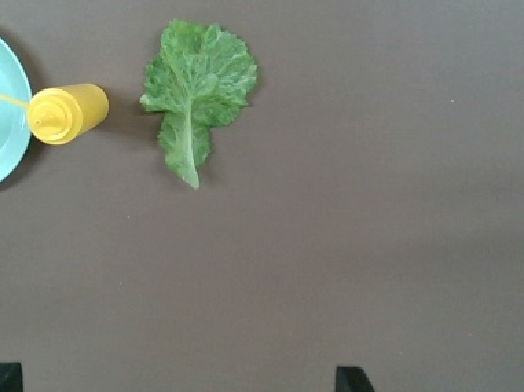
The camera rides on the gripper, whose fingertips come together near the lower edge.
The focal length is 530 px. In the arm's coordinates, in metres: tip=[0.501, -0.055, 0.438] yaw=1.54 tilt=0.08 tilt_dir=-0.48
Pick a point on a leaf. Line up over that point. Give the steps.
Leaf: at (202, 76)
Spot straight below the gripper: (219, 163)
Gap right in the image ≈ -0.016 m
Gap up in the image ≈ 0.097 m
Image right, in the arm's axes = (cos(yaw), sin(yaw)) = (cos(1.54), sin(1.54)) = (0.031, 1.000)
Image up, in the arm's axes = (-sin(yaw), cos(yaw)) = (-1.000, 0.031)
Move = gap right × image right + gap up × image up = -0.016 × (0.031, 1.000) + 0.097 × (-1.000, 0.031) = (-0.097, -0.013) m
New position = tip + move = (0.501, -0.055) + (-0.097, -0.013) = (0.404, -0.068) m
Length of the move = √((-0.097)² + (-0.013)²) = 0.098 m
Lined up to begin with (within 0.02 m)? 0.098 ≥ 0.02, so no
